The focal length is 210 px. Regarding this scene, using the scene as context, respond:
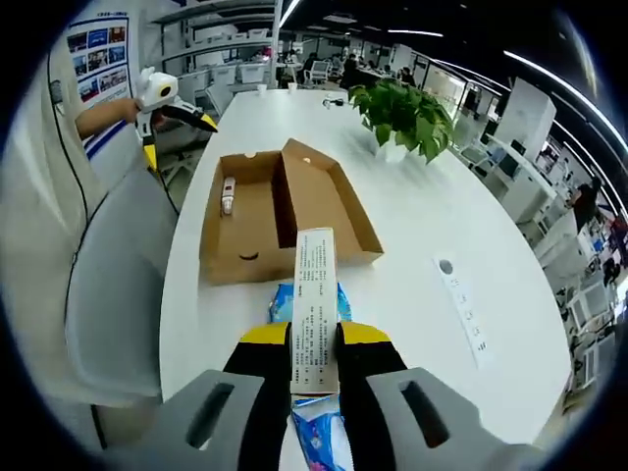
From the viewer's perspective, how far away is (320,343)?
10.3cm

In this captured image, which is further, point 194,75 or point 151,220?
point 194,75

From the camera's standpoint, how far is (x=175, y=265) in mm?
340

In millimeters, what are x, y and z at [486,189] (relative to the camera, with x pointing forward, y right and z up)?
(695, 787, 193)

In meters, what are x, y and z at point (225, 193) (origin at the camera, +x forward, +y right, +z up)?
(0.435, -0.204, 0.086)

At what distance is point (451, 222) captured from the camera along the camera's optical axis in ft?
1.663

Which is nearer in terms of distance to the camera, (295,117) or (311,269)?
(311,269)

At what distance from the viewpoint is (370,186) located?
562mm

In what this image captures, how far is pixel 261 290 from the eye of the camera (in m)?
0.336

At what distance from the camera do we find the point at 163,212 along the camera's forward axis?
382mm

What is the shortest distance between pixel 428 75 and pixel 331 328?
6826mm

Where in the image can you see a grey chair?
(118, 285)

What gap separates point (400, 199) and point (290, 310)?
430 millimetres

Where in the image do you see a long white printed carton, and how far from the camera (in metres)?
[316, 294], 0.124 metres

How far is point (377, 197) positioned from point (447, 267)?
25.9 cm

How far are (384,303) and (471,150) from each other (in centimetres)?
273.8

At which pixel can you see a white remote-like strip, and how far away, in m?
(461, 304), 0.342 m

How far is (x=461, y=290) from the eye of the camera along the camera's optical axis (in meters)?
0.363

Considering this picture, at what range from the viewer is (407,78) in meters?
4.313

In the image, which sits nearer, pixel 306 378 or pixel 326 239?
pixel 306 378

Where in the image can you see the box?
[285,211]
